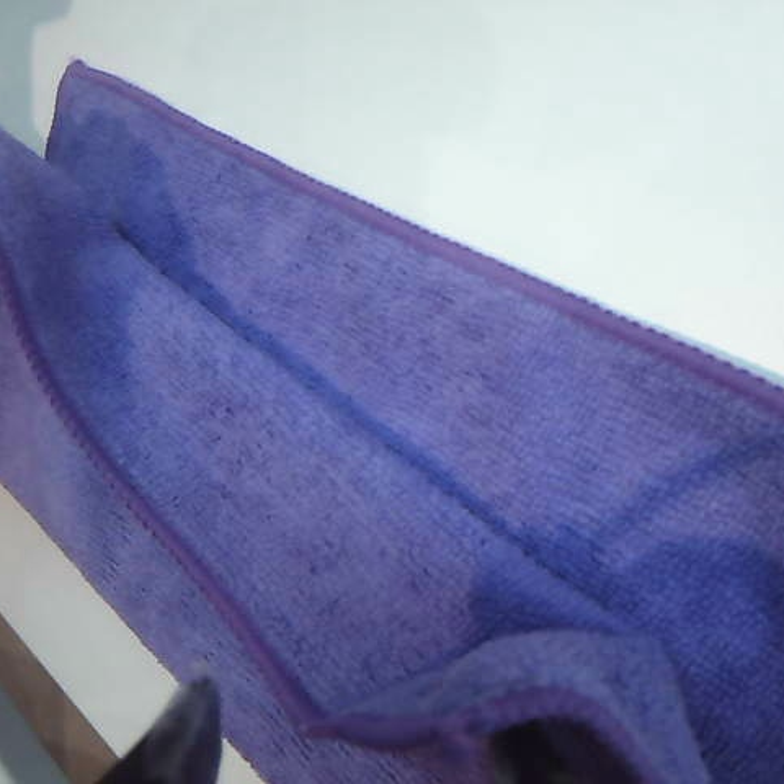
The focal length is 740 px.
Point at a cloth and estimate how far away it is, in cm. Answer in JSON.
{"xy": [435, 492], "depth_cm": 16.6}
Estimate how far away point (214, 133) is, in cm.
22.5
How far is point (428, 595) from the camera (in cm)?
16.2
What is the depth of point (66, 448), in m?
0.247
